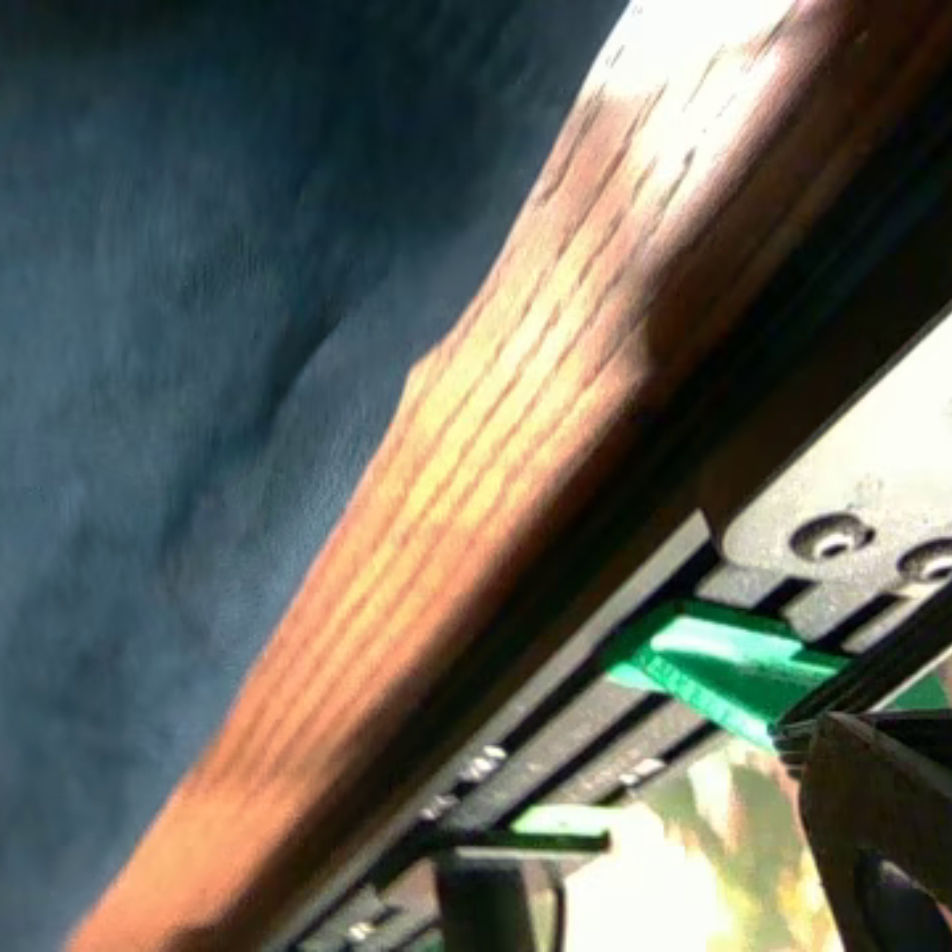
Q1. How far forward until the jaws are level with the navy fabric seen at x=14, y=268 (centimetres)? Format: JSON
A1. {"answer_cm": 3.0}

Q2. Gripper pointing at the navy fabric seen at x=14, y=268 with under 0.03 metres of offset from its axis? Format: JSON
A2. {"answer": false}

